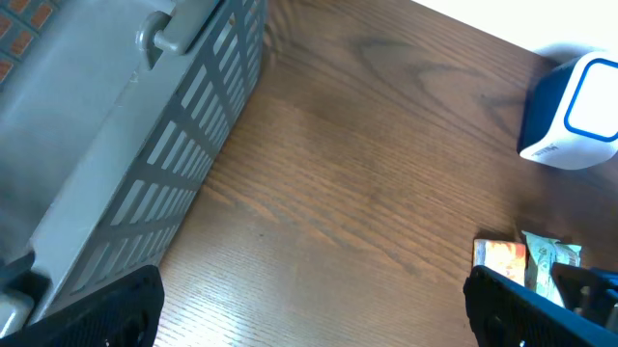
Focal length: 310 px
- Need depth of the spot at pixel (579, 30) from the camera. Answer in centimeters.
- Around 38.7 centimeters.
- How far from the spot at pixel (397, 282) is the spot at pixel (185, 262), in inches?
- Around 9.8 inches.
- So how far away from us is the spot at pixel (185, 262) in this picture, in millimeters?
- Around 351 millimeters.
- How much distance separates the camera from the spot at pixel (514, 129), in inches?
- Around 16.7 inches.
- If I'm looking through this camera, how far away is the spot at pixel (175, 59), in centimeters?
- Around 16.4 centimeters.
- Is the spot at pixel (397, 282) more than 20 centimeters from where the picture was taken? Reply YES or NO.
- YES.
